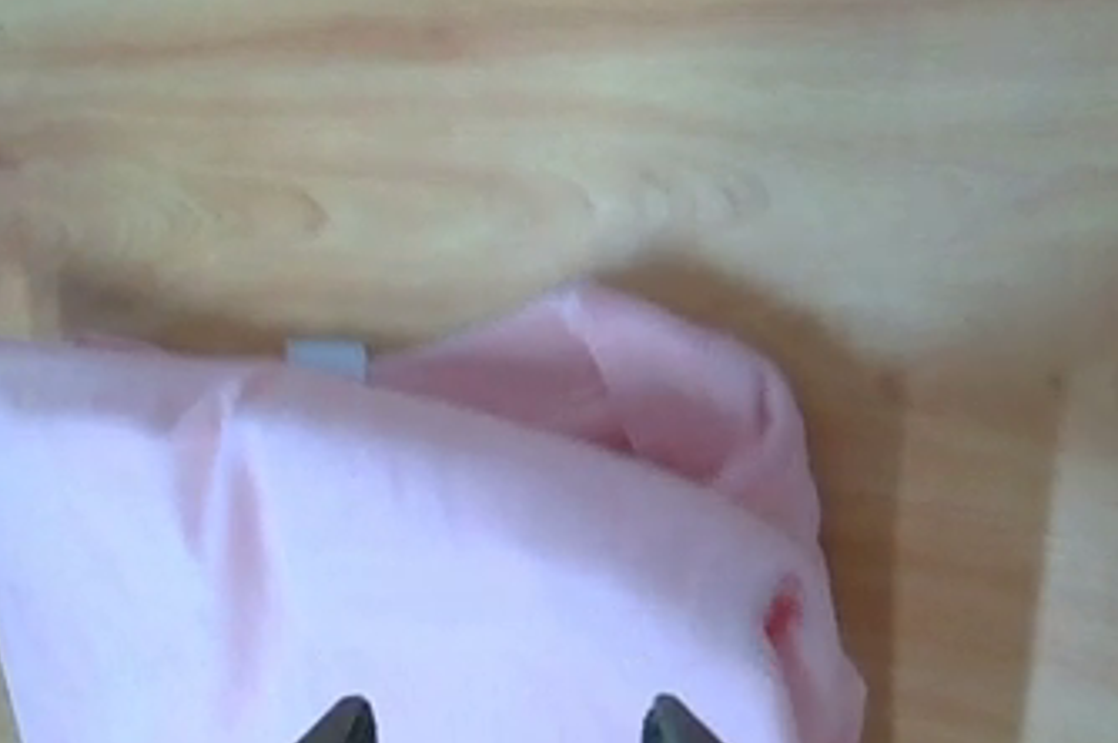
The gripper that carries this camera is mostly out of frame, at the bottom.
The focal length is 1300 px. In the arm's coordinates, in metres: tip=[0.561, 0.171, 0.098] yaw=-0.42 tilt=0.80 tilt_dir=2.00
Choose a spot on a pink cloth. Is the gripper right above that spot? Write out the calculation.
Pink cloth: pixel (510, 540)
Where the gripper would land: (707, 604)
Gap right in the picture ≈ -0.034 m
Gap up in the picture ≈ 0.001 m
Picture right, in the arm's axes = (cos(yaw), sin(yaw)) = (cos(-0.42), sin(-0.42)) = (0.913, -0.408)
Picture up, in the arm's axes = (-sin(yaw), cos(yaw)) = (0.408, 0.913)
Move = gap right · picture right + gap up · picture up = -0.034 · (0.913, -0.408) + 0.001 · (0.408, 0.913) = (-0.031, 0.015) m
Target = tip + move = (0.561, 0.171) + (-0.031, 0.015) = (0.530, 0.186) m
Distance to move = √((-0.031)² + 0.015²) = 0.034 m
Lined up (within 0.02 m)? 0.034 ≥ 0.02, so no
